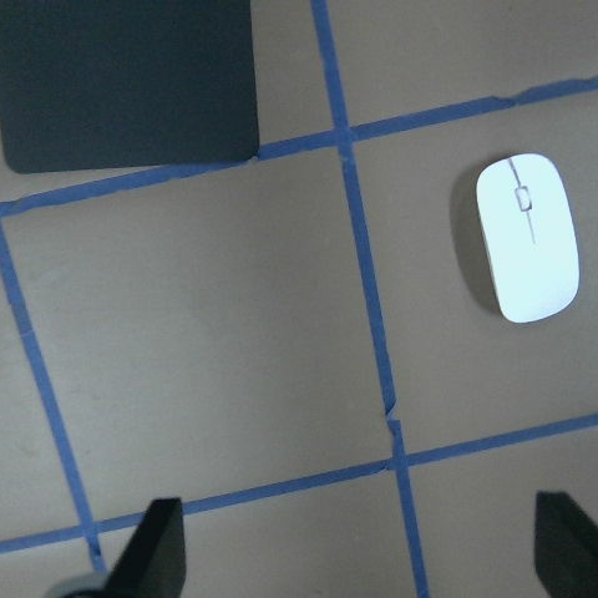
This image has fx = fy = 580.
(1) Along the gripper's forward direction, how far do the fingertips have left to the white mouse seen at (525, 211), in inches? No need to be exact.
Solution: 9in
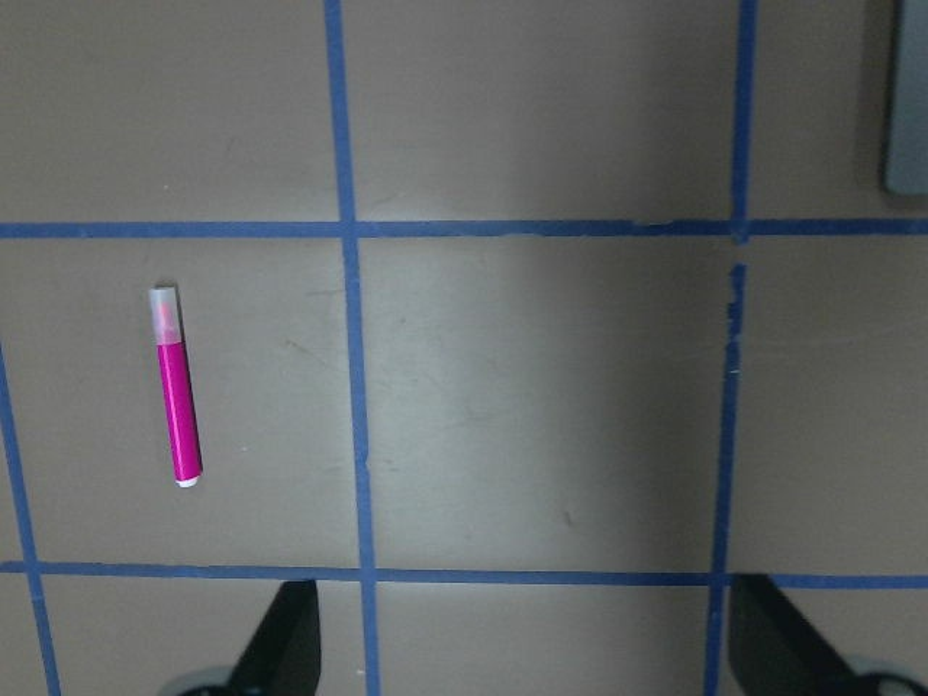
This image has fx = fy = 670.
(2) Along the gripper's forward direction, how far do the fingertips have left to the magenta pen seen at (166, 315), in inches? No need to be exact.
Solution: 11in
